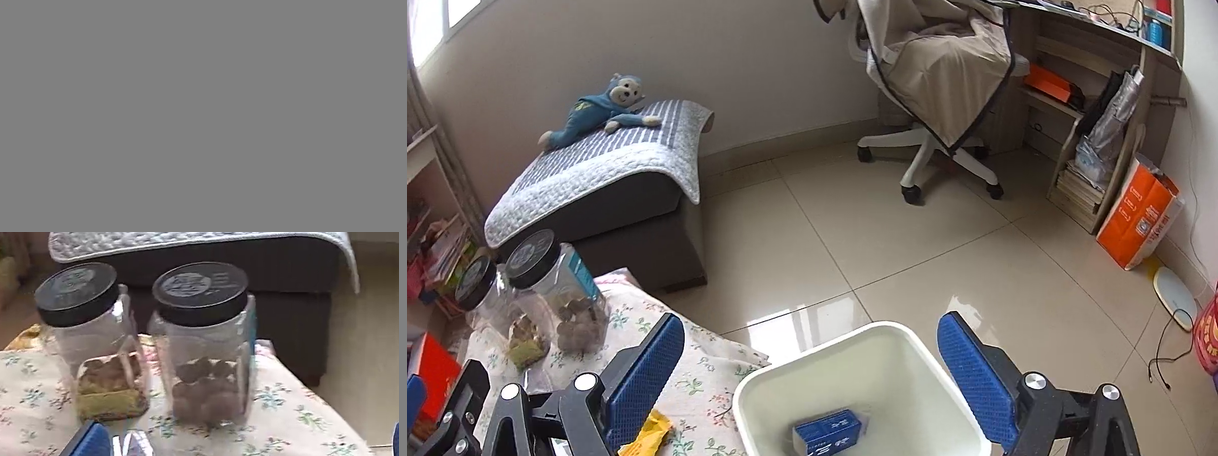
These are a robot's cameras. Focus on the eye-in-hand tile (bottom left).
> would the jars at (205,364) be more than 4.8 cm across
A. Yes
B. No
A
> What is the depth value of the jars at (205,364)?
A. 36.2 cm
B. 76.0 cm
A
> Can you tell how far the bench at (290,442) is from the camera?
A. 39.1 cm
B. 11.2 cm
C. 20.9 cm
A
